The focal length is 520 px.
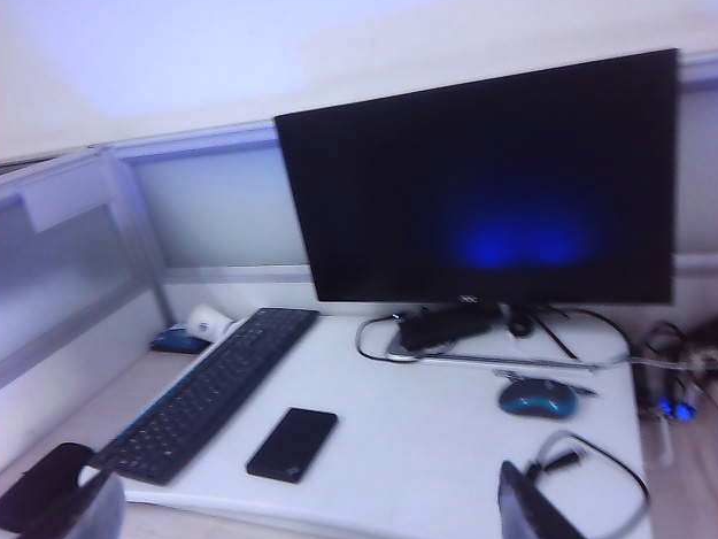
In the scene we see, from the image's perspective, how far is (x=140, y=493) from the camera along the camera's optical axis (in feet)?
2.313

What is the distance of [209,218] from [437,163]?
547 mm

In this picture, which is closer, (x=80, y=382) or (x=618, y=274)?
(x=618, y=274)

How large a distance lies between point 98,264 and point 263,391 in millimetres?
500

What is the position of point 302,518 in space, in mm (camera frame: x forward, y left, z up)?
(615, 66, -291)

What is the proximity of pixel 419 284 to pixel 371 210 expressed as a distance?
13.7cm

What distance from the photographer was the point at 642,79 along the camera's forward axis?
0.584 meters

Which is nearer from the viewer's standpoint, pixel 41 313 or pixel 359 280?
pixel 359 280

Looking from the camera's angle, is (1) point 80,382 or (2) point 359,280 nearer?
(2) point 359,280

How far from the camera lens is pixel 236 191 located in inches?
39.95

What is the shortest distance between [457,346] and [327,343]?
0.244 meters

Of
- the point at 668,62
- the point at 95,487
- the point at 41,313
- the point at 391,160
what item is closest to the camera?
the point at 95,487

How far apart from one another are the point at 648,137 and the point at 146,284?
1027 millimetres

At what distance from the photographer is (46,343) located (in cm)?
98.6

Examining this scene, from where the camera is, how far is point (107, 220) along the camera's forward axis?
44.00 inches

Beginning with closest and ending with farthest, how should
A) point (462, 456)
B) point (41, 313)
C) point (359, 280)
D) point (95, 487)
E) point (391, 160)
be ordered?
point (95, 487) → point (462, 456) → point (391, 160) → point (359, 280) → point (41, 313)

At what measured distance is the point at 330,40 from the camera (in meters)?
0.832

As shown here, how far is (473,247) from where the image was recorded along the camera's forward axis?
74.9 cm

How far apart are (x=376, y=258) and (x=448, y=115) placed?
0.246m

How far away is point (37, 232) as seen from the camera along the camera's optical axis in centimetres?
97.0

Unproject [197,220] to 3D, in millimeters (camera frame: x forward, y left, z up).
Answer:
(1085, 335, 102)

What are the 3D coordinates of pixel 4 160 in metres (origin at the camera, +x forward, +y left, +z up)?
(1.202, 0.811, 0.250)

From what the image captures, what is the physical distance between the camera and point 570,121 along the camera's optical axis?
2.062 ft
